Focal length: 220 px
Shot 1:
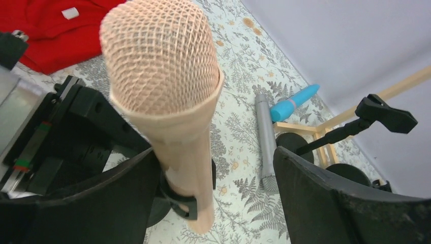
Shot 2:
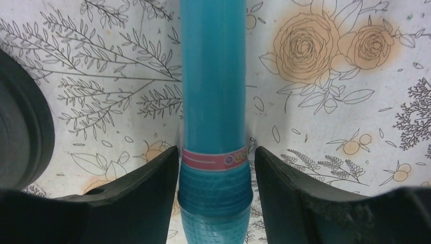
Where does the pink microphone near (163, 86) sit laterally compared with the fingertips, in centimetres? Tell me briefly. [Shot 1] 1.8 centimetres left, roughly.
